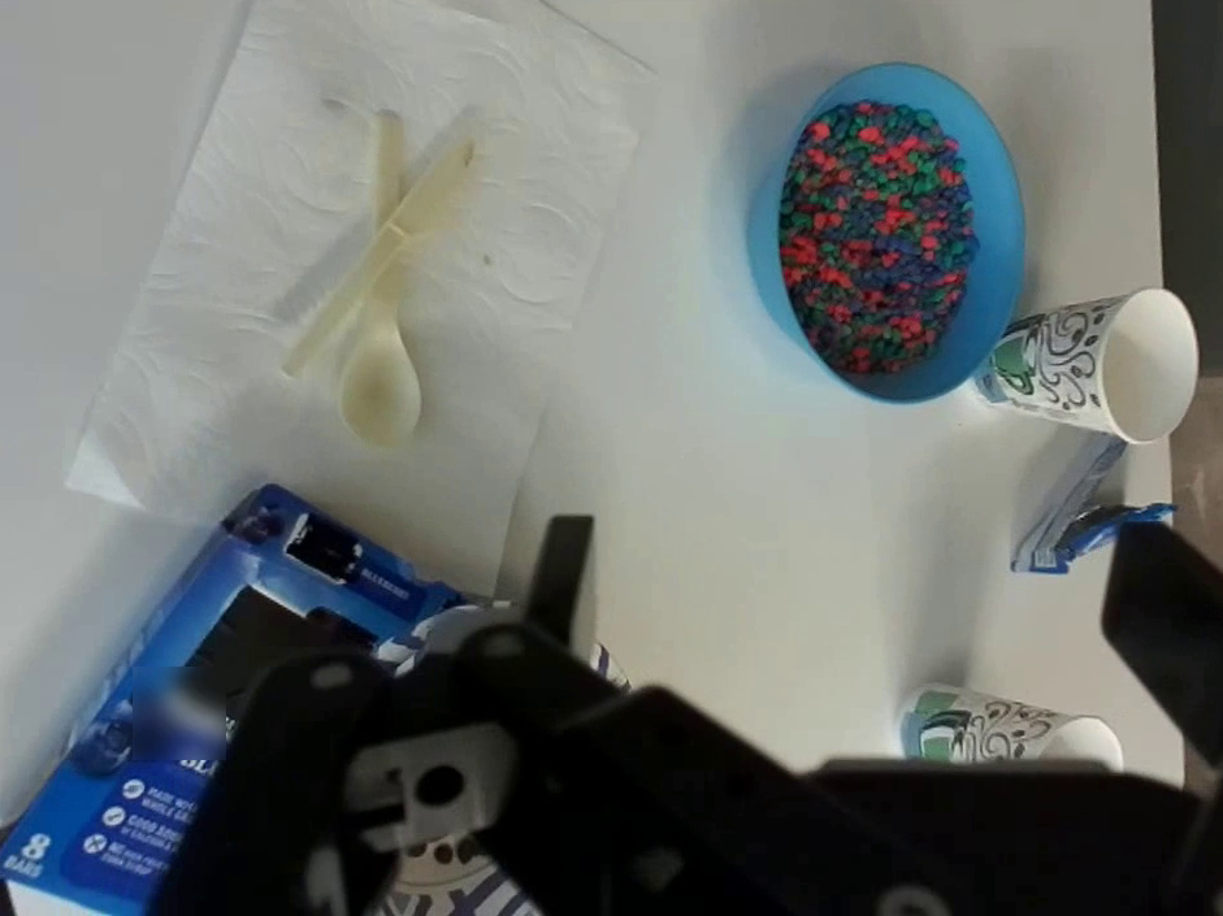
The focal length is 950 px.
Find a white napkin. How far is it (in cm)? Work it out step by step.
Position in the image: (434, 50)
Edges: (178, 198), (569, 326)
Size in the image = sqrt((569 - 178)^2 + (326 - 198)^2) = 411 px
True size ≈ 17.8 cm
Distance = focal length * true size / size in the image = 950 * 17.8 / 411 = 41.1 cm
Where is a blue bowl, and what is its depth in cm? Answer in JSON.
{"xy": [907, 86], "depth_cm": 50.2}
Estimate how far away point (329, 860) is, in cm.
8.2
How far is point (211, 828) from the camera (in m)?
0.085
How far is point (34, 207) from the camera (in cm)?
36.5
